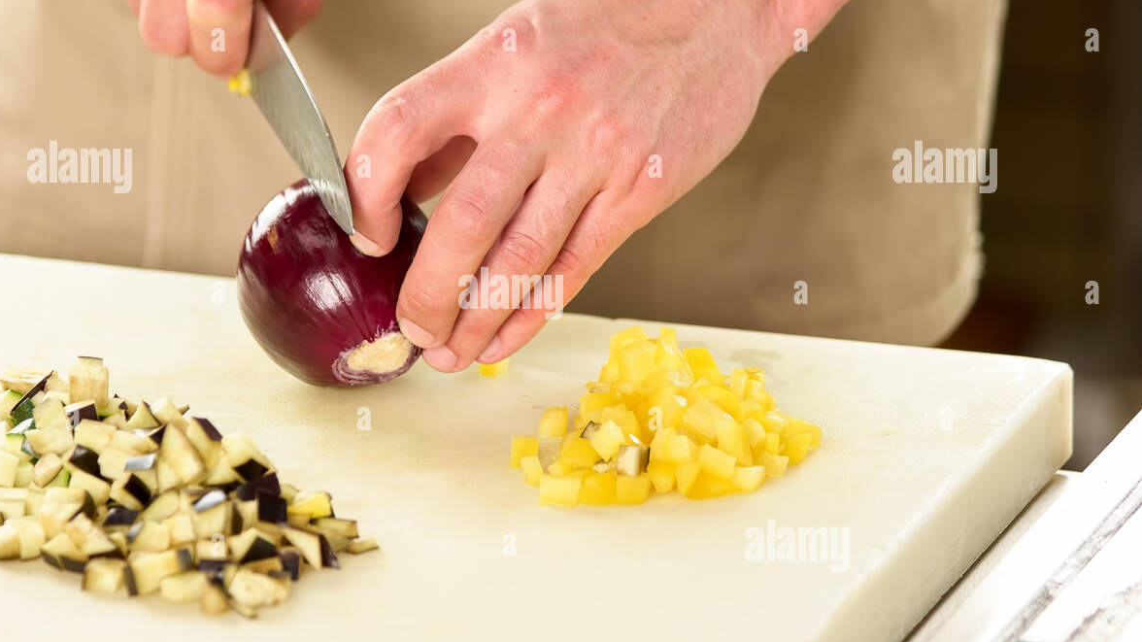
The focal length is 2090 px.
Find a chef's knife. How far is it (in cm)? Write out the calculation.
Position in the image: (295, 114)
Opposite edges: (252, 3), (351, 235)
Size in the image = √((351 − 252)² + (235 − 3)²) = 252 px
Actual size ≈ 10.1 cm
Depth = focal length × actual size / size in the image = 2090 × 10.1 / 252 = 83.8 cm
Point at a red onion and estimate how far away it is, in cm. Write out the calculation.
Position in the image: (324, 291)
Opposite edges: (266, 206), (387, 380)
Size in the image = √((387 − 266)² + (380 − 206)²) = 212 px
Actual size ≈ 8.2 cm
Depth = focal length × actual size / size in the image = 2090 × 8.2 / 212 = 80.8 cm
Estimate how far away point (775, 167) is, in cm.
98.4
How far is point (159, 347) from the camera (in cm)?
88.0
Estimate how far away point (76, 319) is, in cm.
90.5
